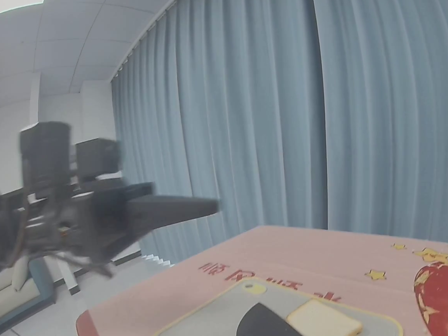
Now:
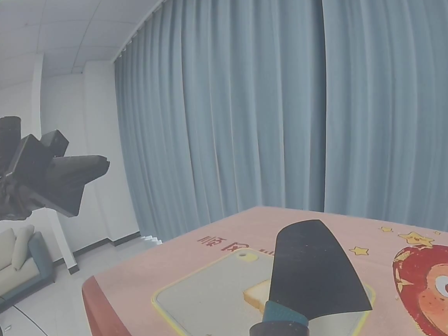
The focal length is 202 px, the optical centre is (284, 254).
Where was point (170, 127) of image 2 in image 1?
[168, 147]
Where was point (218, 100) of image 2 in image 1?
[215, 117]
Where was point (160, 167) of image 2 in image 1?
[159, 186]
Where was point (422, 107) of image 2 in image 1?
[423, 114]
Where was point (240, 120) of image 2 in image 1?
[237, 137]
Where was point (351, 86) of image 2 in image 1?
[348, 98]
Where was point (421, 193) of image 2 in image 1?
[426, 202]
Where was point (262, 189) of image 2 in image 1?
[262, 206]
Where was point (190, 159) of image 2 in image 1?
[189, 177]
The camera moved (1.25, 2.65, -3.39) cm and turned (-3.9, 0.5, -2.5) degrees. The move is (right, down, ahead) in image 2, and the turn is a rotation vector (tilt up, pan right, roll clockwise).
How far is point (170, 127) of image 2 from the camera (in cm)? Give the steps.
Match in image 1: (168, 147)
Lens distortion: too large to triangulate
Depth ≈ 154.0 cm
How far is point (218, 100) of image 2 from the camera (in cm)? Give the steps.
Match in image 1: (215, 117)
Lens distortion: too large to triangulate
Depth ≈ 118.2 cm
